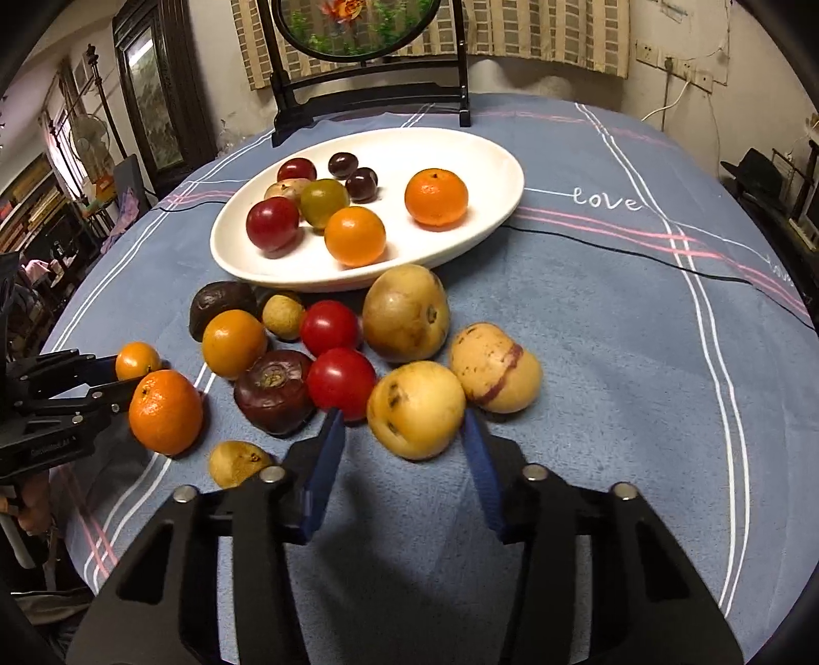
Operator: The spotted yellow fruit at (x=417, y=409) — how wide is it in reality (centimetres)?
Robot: Best guess: 3.8 centimetres.
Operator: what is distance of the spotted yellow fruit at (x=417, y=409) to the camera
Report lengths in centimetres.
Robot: About 10.4 centimetres from the camera.
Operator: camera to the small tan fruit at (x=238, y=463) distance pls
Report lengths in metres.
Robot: Roughly 0.107 metres.
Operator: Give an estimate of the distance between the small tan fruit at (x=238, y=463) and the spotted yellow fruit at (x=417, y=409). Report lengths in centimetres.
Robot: It comes to 7.7 centimetres.
